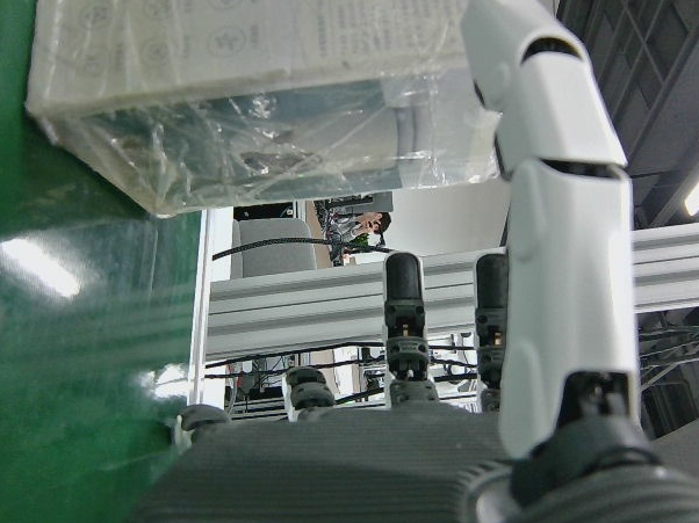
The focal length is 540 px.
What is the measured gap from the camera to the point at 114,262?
18.8 cm

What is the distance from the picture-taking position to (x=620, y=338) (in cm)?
7.6

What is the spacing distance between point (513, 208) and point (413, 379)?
0.138m

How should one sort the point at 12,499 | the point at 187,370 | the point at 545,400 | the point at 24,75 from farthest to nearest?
1. the point at 187,370
2. the point at 24,75
3. the point at 12,499
4. the point at 545,400

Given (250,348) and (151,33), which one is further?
(250,348)

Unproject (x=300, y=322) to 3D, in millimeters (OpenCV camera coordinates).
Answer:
(-39, 49, 430)

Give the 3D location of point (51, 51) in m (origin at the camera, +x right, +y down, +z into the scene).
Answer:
(-0.084, -0.060, 0.153)

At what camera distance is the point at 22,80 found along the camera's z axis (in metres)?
0.142

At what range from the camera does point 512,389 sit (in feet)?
0.264

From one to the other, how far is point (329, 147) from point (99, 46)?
73 millimetres

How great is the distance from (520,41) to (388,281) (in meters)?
0.149

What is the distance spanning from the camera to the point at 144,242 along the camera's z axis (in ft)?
0.714

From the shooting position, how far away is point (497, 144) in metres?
0.094

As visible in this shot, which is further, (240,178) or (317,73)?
(240,178)

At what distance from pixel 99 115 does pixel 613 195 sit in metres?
0.134

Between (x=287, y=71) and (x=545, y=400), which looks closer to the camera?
(x=545, y=400)

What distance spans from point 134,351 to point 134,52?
10.5cm

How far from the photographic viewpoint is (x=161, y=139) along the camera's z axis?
0.166 metres

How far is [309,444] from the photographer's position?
0.318 ft

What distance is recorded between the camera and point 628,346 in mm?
77

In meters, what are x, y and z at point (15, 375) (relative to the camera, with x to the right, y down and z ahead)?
(-0.078, 0.027, 0.127)

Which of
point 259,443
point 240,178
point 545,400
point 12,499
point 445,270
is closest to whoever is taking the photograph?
point 545,400

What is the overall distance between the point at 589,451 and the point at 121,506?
16.0 cm
